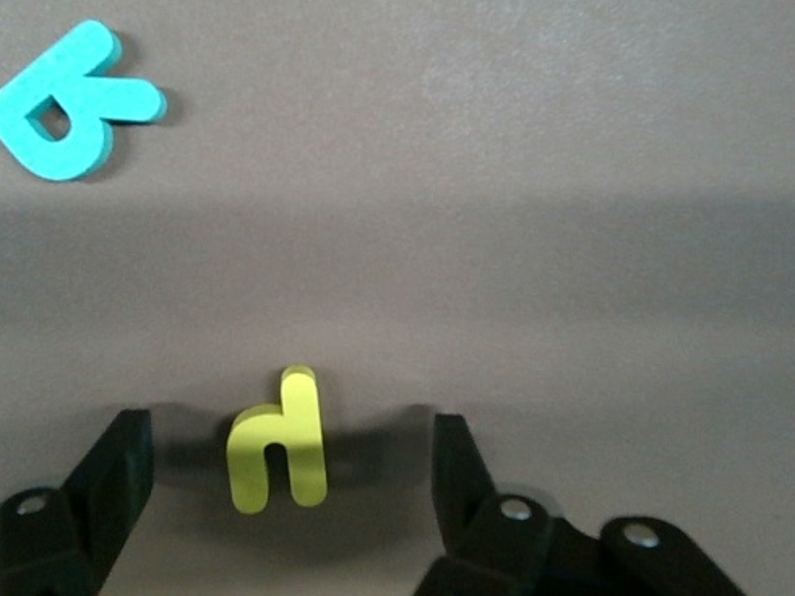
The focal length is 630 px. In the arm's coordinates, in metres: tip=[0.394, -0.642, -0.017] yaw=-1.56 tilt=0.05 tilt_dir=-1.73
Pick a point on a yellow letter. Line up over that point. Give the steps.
Yellow letter: pixel (291, 423)
Where the gripper would land: (291, 456)
Gap right in the image ≈ 0.000 m
Gap up in the image ≈ 0.015 m
Image right, in the arm's axes = (cos(yaw), sin(yaw)) = (cos(-1.56), sin(-1.56)) = (0.011, -1.000)
Image up, in the arm's axes = (-sin(yaw), cos(yaw)) = (1.000, 0.011)
Move = gap right * image right + gap up * image up = 0.000 * (0.011, -1.000) + 0.015 * (1.000, 0.011) = (0.015, 0.000) m
Target = tip + move = (0.394, -0.642) + (0.015, 0.000) = (0.409, -0.642) m
Length of the move = sqrt(0.015^2 + 0.000^2) = 0.015 m
Lined up before moving (within 0.02 m)? 0.015 < 0.02, so yes
